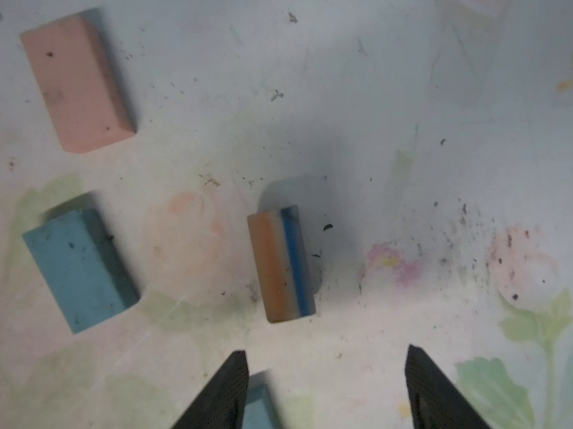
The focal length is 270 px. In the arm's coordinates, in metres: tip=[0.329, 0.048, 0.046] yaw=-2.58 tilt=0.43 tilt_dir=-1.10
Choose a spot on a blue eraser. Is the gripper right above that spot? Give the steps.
Blue eraser: at (79, 270)
Where the gripper would land: (318, 315)
Error right in the picture ≈ -0.101 m
Error up in the picture ≈ 0.024 m
Picture right, in the arm's axes = (cos(yaw), sin(yaw)) = (cos(-2.58), sin(-2.58)) = (-0.846, -0.533)
Picture up, in the arm's axes = (-sin(yaw), cos(yaw)) = (0.533, -0.846)
Move = error right · picture right + error up · picture up = -0.101 · (-0.846, -0.533) + 0.024 · (0.533, -0.846) = (0.098, 0.034) m
New position = tip + move = (0.329, 0.048) + (0.098, 0.034) = (0.427, 0.082) m
Distance to move = √(0.098² + 0.034²) = 0.104 m
Lined up (within 0.02 m)? 0.104 ≥ 0.02, so no
